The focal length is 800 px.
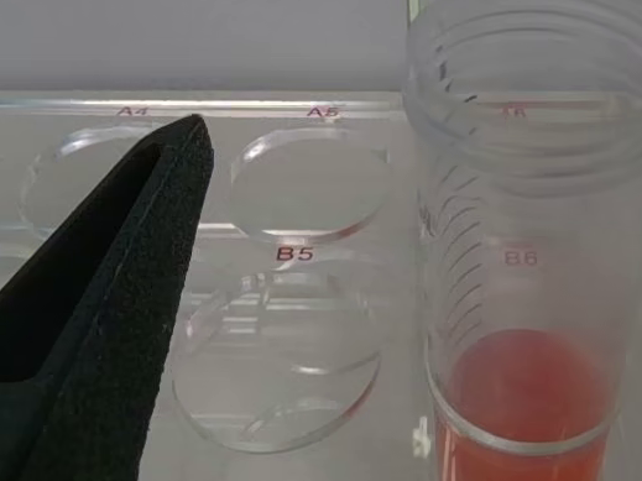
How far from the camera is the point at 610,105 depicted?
11.00 inches

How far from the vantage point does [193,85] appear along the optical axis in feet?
0.976

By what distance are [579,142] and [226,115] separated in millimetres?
123

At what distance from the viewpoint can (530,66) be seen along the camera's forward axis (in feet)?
0.906

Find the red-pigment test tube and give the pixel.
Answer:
(532, 340)

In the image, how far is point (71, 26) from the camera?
0.937 feet

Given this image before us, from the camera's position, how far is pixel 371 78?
11.27 inches

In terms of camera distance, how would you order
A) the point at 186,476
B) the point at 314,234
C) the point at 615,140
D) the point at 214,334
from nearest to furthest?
1. the point at 186,476
2. the point at 214,334
3. the point at 314,234
4. the point at 615,140

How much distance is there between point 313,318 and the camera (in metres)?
0.215

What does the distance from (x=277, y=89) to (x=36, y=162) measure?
0.272ft

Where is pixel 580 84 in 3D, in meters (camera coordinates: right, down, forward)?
(0.095, -0.057, 0.277)

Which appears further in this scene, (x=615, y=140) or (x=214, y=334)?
(x=615, y=140)

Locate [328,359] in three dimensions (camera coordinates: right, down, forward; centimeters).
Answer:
(0.3, 2.9, 20.7)

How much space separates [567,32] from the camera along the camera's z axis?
26.5cm

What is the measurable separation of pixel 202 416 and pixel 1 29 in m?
0.165

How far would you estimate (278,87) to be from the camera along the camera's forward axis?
0.963ft

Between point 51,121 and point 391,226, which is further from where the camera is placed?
point 51,121

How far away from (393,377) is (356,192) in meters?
0.068
